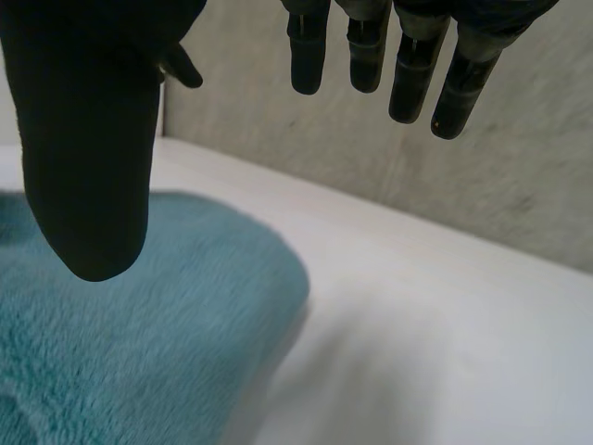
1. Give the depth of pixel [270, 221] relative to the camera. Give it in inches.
20.6 inches
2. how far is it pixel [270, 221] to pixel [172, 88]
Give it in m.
0.531 meters
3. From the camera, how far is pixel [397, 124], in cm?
61.2 centimeters
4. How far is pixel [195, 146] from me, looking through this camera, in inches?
33.8 inches
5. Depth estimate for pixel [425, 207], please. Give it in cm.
61.9 centimeters
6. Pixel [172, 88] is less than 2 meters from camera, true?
Yes
